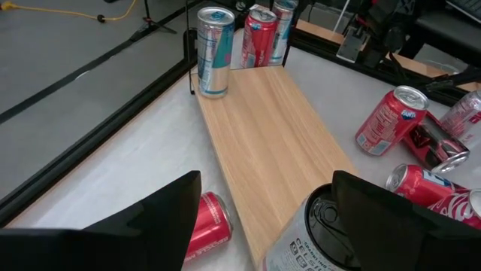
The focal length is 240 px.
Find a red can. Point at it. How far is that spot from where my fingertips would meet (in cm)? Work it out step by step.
Where the fingertips would meet: pixel (265, 180), depth: about 11.0 cm
Red can: pixel (400, 111), depth: about 36.9 cm
Forward = object depth - fingertip depth = 36.9 - 11.0 = 25.9 cm
Right of the fingertips: about 23.1 cm
Down from the fingertips: about -5.9 cm
Distance = sqrt(forward^2 + right^2 + down^2) = sqrt(25.9^2 + 23.1^2 + (-5.9)^2) = 35.2 cm
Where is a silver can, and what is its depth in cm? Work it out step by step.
Pixel: (216, 18)
Edge pixels: (198, 52), (231, 52)
Apparent span = 231 - 198 = 33 px
Physical span: about 4.9 cm
Depth = focal length * physical span / apparent span = 240 * 4.9 / 33 = 35.6 cm
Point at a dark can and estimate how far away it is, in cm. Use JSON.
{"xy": [441, 153], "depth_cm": 40.7}
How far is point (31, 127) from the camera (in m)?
1.408
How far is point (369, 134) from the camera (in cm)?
42.8
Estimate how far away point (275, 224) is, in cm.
30.2
